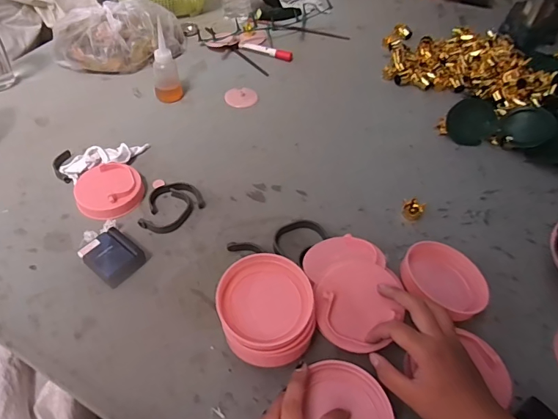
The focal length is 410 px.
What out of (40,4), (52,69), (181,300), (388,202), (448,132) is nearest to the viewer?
(181,300)

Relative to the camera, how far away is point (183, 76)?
791 mm

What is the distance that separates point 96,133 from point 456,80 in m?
0.672

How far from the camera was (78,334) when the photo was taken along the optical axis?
1.481 feet

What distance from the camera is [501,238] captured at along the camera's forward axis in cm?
58.4

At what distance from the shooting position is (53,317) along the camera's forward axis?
0.462 metres

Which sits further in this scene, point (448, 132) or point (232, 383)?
point (448, 132)

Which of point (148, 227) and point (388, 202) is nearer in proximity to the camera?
point (148, 227)

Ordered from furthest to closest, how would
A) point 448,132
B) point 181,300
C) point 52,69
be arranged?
point 52,69 > point 448,132 > point 181,300

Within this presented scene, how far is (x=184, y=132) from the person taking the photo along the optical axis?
700 millimetres

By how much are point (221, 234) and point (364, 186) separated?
237 millimetres

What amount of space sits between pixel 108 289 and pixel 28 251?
13.5cm

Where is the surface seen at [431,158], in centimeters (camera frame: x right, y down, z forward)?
(23.9, -8.3, 67.7)

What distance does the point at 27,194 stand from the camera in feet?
1.904

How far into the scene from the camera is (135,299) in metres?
0.481

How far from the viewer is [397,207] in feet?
2.012

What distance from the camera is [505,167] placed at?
684 mm

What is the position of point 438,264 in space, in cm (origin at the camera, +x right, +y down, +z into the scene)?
(18.9, 6.5, 51.9)

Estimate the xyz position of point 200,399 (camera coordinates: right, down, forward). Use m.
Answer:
(-0.080, 0.190, 0.418)

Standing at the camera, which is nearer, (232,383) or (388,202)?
(232,383)

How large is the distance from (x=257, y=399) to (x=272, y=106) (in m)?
0.511

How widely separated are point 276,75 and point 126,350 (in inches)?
23.07

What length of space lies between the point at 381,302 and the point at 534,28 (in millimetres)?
769
